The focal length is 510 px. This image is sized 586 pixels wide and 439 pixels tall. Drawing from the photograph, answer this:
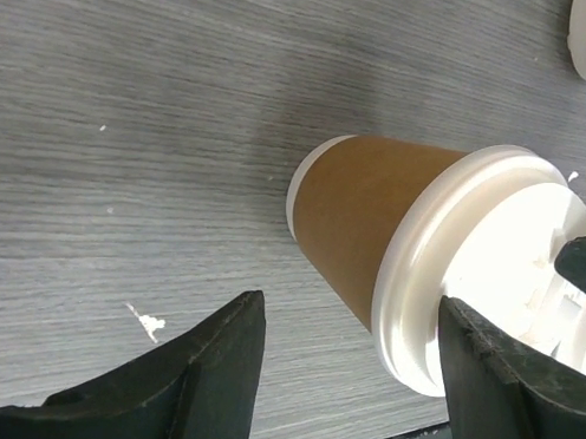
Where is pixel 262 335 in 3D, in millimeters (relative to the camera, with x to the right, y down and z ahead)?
(-9, 34, 152)

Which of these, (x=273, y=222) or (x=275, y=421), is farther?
(x=275, y=421)

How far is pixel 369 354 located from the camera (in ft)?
0.954

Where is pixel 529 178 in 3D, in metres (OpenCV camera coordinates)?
(0.071, -0.012, 0.147)

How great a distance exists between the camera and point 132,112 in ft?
0.622

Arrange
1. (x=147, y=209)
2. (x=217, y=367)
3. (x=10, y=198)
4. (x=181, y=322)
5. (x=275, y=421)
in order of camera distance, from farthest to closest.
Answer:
(x=275, y=421) > (x=181, y=322) > (x=147, y=209) > (x=10, y=198) > (x=217, y=367)

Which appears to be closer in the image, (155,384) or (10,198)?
(155,384)

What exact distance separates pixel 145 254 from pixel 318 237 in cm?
6.9

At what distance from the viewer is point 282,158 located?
8.76 inches

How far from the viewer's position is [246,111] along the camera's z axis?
20.8cm

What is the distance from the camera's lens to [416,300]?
0.141 metres

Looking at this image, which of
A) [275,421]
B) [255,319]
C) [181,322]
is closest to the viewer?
[255,319]

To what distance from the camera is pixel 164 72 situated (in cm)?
19.0

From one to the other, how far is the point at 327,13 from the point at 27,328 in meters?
0.167

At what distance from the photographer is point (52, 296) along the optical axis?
0.651 ft

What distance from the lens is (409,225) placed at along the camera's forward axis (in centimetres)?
14.1

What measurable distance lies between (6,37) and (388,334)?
5.70 inches

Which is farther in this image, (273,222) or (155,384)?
(273,222)

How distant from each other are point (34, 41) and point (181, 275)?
9.8 centimetres

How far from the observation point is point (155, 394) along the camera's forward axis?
0.253ft

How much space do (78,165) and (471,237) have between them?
0.443 ft

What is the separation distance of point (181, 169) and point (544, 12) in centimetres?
20.8

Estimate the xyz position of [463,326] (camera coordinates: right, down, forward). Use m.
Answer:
(0.038, 0.024, 0.110)
